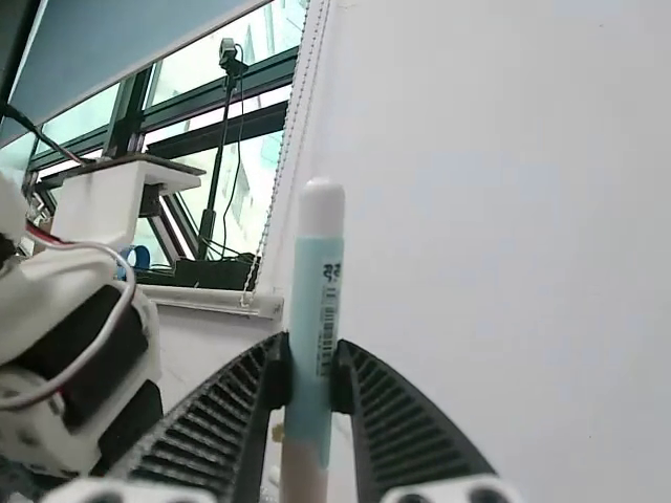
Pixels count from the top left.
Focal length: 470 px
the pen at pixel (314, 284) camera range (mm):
116
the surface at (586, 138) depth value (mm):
453
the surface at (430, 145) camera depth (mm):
558
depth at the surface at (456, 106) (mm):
548
